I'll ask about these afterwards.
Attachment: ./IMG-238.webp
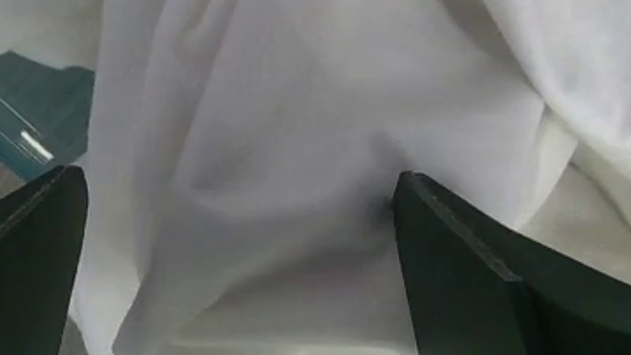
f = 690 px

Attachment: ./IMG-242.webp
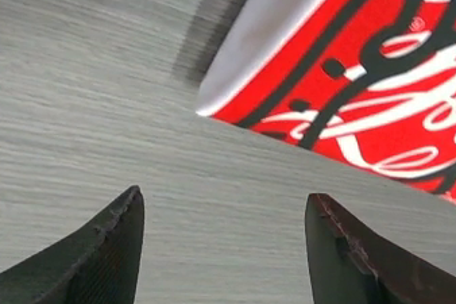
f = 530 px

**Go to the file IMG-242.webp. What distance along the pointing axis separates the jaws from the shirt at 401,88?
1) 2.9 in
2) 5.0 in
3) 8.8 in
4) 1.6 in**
1

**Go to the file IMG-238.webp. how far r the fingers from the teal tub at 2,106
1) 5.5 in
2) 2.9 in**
1

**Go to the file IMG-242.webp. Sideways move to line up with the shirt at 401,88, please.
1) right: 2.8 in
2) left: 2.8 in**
1

